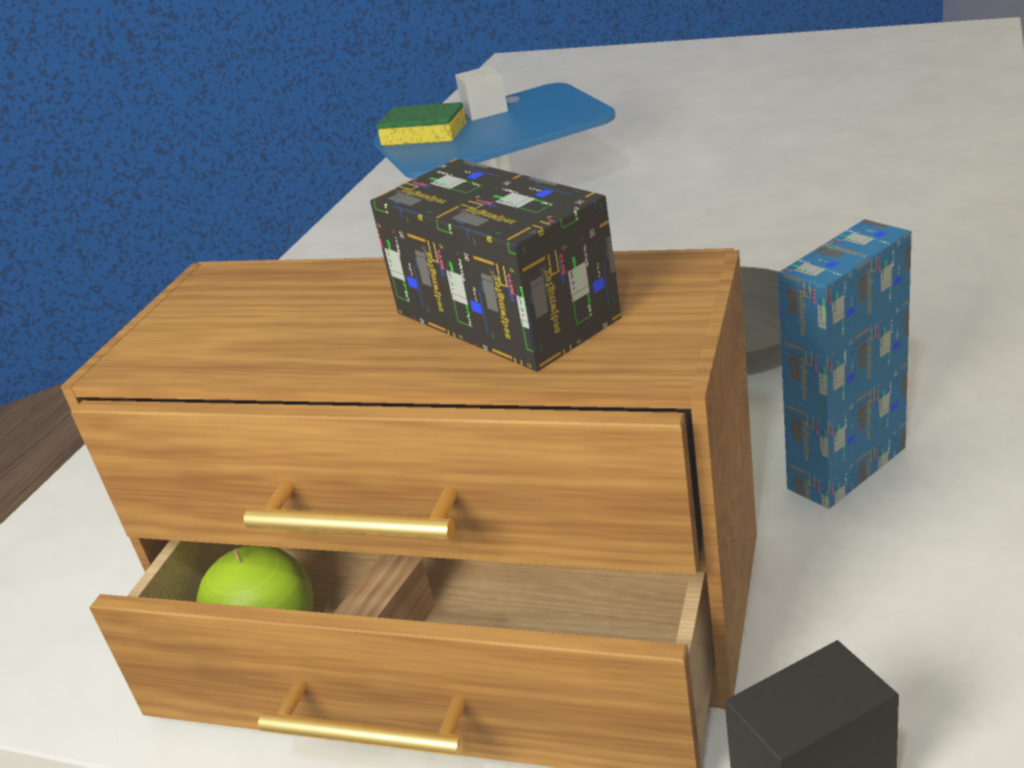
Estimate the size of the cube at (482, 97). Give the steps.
Physical size ≈ 5.5 cm
Edges: (476, 69), (487, 115)
Apparent size = √((487 − 476)² + (115 − 69)²) = 47 px
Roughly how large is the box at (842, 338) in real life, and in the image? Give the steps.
Physical size ≈ 19.2 cm
Edges: (838, 501), (845, 231)
Apparent size = √((845 − 838)² + (501 − 231)²) = 270 px
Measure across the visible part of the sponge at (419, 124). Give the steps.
Physical size ≈ 9.9 cm
Edges: (377, 127), (465, 121)
Apparent size = √((465 − 377)² + (127 − 121)²) = 88 px
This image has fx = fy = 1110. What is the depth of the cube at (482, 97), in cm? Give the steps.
Depth = focal length × physical size ÷ apparent size = 1110 × 5.5 ÷ 47 = 129.9 cm
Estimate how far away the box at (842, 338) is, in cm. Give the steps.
Depth = focal length × physical size ÷ apparent size = 1110 × 19.2 ÷ 270 = 78.9 cm
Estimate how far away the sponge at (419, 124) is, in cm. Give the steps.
Depth = focal length × physical size ÷ apparent size = 1110 × 9.9 ÷ 88 = 124.9 cm
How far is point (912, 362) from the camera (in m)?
0.925
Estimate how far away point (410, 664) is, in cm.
61.3
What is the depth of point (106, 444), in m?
0.656
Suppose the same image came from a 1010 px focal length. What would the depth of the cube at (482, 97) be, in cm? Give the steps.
Depth = focal length × physical size ÷ apparent size = 1010 × 5.5 ÷ 47 = 118.2 cm
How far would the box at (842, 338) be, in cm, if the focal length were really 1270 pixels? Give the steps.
Depth = focal length × physical size ÷ apparent size = 1270 × 19.2 ÷ 270 = 90.3 cm
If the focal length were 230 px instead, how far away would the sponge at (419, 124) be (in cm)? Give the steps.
Depth = focal length × physical size ÷ apparent size = 230 × 9.9 ÷ 88 = 25.9 cm
